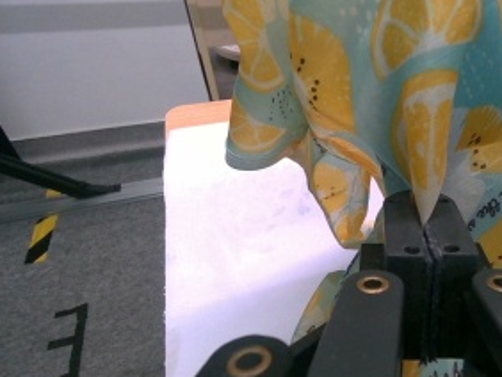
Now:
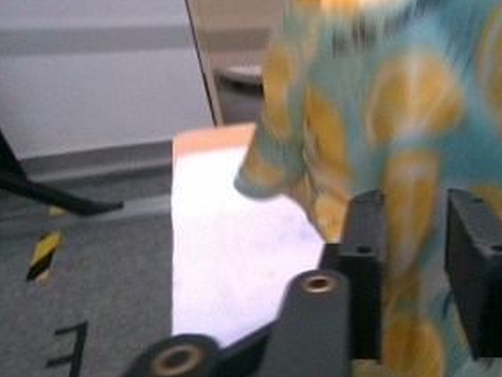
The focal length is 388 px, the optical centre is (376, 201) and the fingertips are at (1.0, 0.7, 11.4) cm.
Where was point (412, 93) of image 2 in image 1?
[425, 5]
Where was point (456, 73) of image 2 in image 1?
out of view
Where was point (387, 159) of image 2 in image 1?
[403, 88]
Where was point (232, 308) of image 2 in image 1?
[227, 284]
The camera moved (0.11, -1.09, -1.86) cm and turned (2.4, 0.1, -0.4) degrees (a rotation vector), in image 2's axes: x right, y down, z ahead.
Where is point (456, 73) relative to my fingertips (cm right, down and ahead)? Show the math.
In image 1: out of view, so can't triangulate
Depth ≈ 12.6 cm
Right of the camera = (x − centre x) × depth / focal length = (456 − 376) × 12.6 / 388 = 2.6 cm
Down from the camera = (y − centre y) × depth / focal length = (73 − 201) × 12.6 / 388 = -4.2 cm
From the fingertips = (right, down, depth) − fingertips = (2.6, -4.2, 12.6) − (1.0, 0.7, 11.4) = (1.6, -4.9, 1.2) cm
Is that point where the fingertips would close? no
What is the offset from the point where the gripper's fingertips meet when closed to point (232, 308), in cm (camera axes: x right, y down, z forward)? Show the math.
In image 1: (227, 284)
Lens distortion: small
With the camera's turn undone = (227, 284) rotated by (-2.4, -0.1, 0.4) degrees = (224, 300)
Disparity in x = 224 − 232 = -8 px, too small to triangulate
Depth ≈ 31.1 cm
Right of the camera = (x − centre x) × depth / focal length = (232 − 376) × 31.1 / 388 = -11.5 cm
Down from the camera = (y − centre y) × depth / focal length = (308 − 201) × 31.1 / 388 = 8.6 cm
From the fingertips = (right, down, depth) − fingertips = (-11.5, 8.6, 31.1) − (1.0, 0.7, 11.4) = (-12.5, 7.9, 19.7) cm
Is that point where the fingertips would close? no
